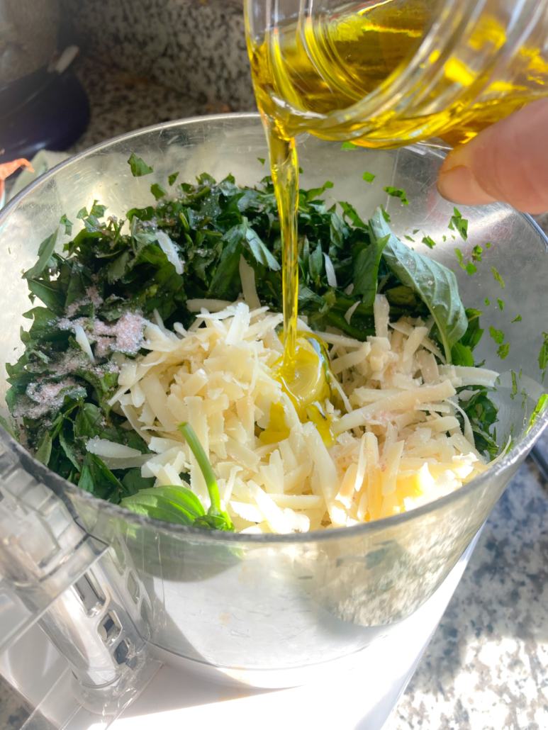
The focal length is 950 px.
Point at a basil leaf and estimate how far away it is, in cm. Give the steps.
Location: (425, 284)
Endpoints: (373, 214), (462, 334)
Span in the image = √((462 − 373)² + (334 − 214)²) = 149 px
Real span ≈ 5.3 cm
Distance from the camera = focal length × real span / span in the image = 950 × 5.3 / 149 = 33.8 cm
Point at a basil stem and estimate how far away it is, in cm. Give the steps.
Location: (206, 473)
Endpoints: (185, 422), (228, 529)
Span in the image = √((228 − 185)² + (529 − 422)²) = 115 px
Real span ≈ 3.4 cm
Distance from the camera = focal length × real span / span in the image = 950 × 3.4 / 115 = 28.1 cm
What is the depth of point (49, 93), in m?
0.450
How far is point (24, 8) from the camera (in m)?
0.413
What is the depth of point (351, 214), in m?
0.367
